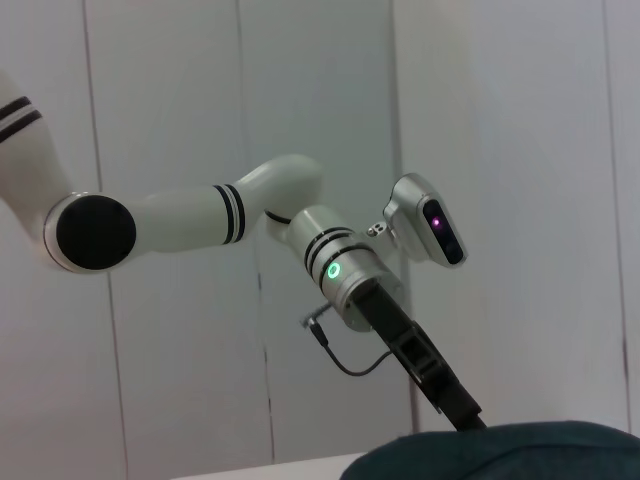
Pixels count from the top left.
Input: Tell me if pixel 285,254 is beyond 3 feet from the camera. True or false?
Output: true
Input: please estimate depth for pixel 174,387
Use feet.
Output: 4.8
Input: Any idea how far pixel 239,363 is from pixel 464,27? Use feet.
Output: 2.9
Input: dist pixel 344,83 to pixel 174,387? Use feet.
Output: 2.7
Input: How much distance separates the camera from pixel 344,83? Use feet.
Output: 4.7
